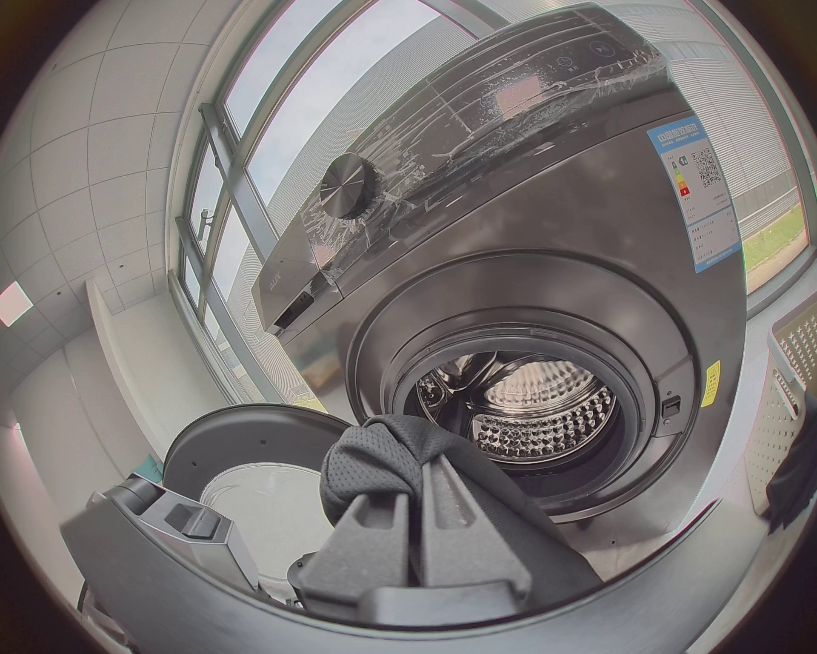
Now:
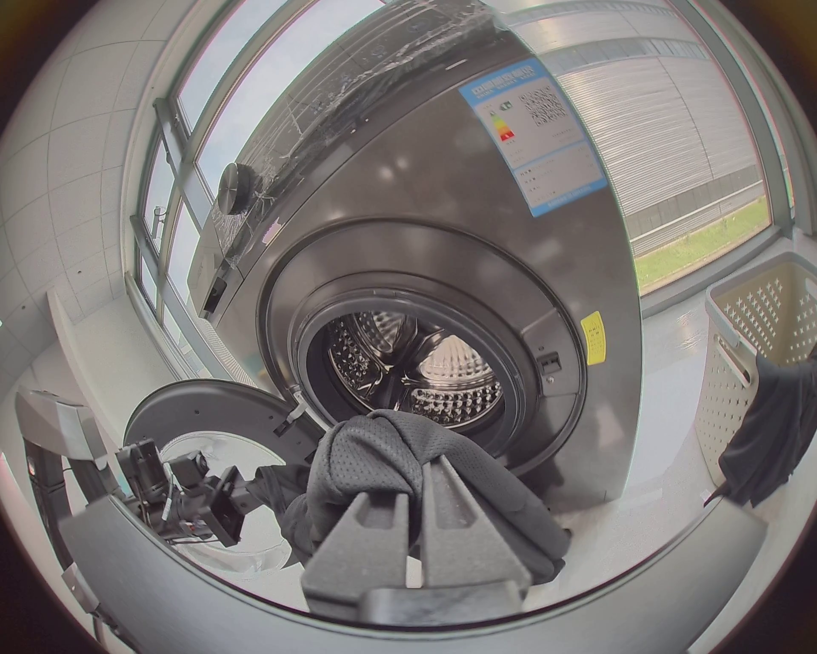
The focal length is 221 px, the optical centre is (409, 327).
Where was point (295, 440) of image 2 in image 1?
hidden
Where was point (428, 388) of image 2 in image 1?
[497, 414]
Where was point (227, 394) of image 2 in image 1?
[297, 423]
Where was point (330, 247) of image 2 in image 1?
[482, 274]
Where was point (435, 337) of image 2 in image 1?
[512, 365]
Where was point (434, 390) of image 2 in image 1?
[503, 417]
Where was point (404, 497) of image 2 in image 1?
on the gripper
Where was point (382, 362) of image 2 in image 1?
[448, 385]
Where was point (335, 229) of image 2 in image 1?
[498, 255]
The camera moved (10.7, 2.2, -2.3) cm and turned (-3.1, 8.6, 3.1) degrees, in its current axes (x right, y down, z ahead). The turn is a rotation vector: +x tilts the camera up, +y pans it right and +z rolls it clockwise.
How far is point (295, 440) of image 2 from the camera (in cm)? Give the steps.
Match in image 1: hidden, so can't triangulate
Estimated depth ≈ 33.2 cm
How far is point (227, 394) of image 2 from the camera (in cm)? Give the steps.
Match in image 1: (297, 423)
Lens distortion: too large to triangulate
Estimated depth ≈ 28.3 cm
